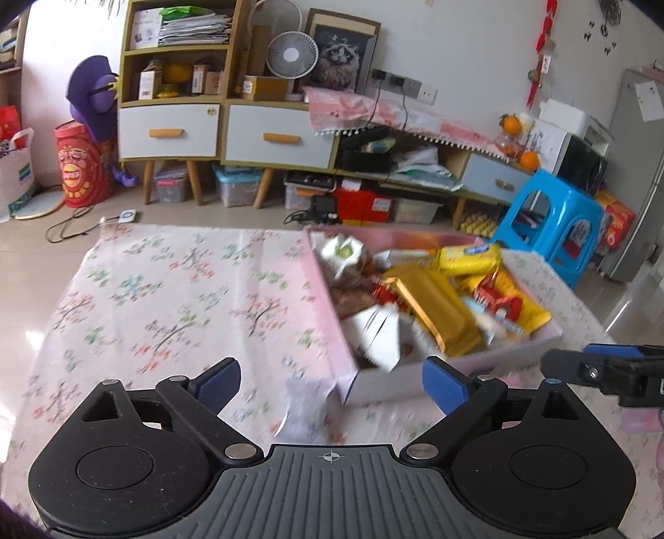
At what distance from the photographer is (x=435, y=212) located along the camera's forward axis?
126.2 cm

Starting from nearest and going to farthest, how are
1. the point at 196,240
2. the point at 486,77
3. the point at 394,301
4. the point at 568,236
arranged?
the point at 394,301 → the point at 196,240 → the point at 486,77 → the point at 568,236

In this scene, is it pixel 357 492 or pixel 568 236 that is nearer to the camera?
pixel 357 492

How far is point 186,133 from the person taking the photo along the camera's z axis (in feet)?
2.73

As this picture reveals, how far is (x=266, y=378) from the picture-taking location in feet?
0.75

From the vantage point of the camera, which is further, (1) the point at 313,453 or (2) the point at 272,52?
(2) the point at 272,52

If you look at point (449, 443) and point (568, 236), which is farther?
point (568, 236)

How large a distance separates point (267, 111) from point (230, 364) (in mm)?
947

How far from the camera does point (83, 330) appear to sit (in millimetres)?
212

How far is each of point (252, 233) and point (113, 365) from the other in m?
0.24

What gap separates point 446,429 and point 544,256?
1174mm

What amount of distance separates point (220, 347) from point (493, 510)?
0.24m

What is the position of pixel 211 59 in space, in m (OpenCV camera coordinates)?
(-0.436, -0.813, 0.830)

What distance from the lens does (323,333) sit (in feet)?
0.88

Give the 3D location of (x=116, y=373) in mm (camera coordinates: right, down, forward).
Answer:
(-171, 69, 195)

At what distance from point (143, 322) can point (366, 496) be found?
0.857ft

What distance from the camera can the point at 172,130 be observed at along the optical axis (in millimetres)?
804

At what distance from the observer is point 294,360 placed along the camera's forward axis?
0.813 feet

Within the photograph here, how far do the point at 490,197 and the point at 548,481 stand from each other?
139.6 centimetres

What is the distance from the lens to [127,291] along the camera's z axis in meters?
0.26

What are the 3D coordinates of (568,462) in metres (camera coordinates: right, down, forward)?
(0.052, 0.039, 0.045)

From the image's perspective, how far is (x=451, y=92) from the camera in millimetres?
1126

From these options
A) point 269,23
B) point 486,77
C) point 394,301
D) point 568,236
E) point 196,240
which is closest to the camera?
point 394,301
